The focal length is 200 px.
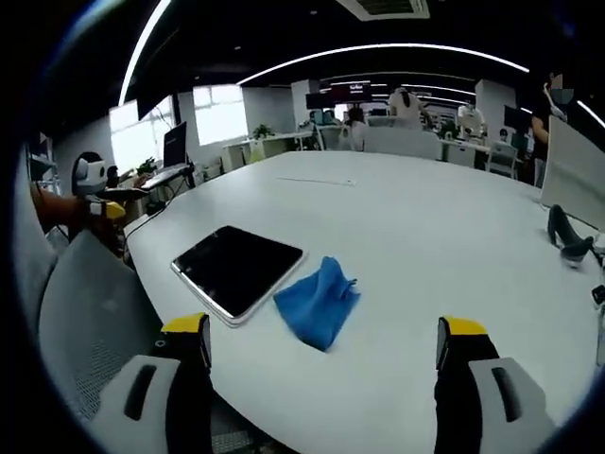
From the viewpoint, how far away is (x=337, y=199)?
1.673ft

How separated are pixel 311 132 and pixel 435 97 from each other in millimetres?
3628

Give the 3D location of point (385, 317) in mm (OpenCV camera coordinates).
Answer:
(83, 99, 200)

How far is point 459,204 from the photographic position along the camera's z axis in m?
0.427

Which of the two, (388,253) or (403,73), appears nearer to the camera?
(388,253)

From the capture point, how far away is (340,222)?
399mm

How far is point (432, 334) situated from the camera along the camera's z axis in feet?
0.543

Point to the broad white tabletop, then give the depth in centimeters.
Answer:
[425,218], 38.2 centimeters

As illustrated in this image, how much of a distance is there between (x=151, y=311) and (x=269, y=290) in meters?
0.201

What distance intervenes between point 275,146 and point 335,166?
11.886ft

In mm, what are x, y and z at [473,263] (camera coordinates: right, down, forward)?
(263, 55, 243)

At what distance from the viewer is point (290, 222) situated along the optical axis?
1.378 ft

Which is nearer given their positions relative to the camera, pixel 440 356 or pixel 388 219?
pixel 440 356

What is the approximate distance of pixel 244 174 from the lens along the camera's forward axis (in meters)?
0.929

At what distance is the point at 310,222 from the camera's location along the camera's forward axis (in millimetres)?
411

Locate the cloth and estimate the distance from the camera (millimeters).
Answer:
[317,303], 213 millimeters

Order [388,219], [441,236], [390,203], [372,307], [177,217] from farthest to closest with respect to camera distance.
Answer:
[177,217] > [390,203] > [388,219] > [441,236] > [372,307]

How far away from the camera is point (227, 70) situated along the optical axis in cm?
327.1

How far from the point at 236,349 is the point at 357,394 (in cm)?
13.4

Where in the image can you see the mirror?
[238,270]
